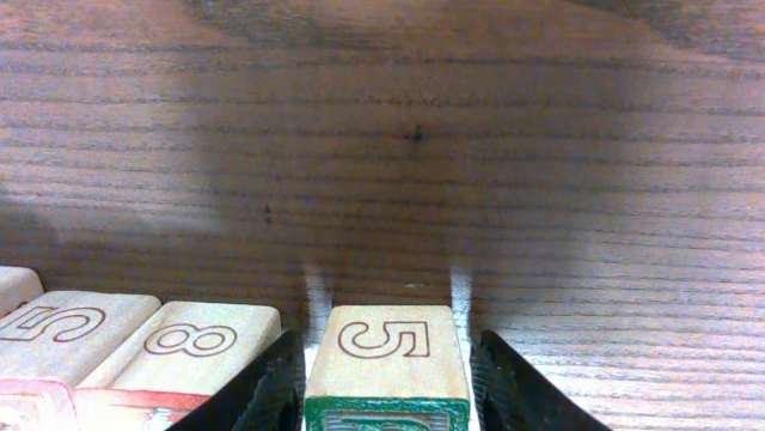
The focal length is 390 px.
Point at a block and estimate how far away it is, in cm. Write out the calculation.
Pixel: (386, 382)
Opposite edges: (312, 368), (463, 368)
Apparent size = 463 − 312 = 151 px
Actual size ≈ 2.9 cm
Distance from the camera = focal length × actual size ÷ apparent size = 390 × 2.9 ÷ 151 = 7.5 cm
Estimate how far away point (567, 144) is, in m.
0.08
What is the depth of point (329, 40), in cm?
7.8
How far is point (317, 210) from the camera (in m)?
0.09
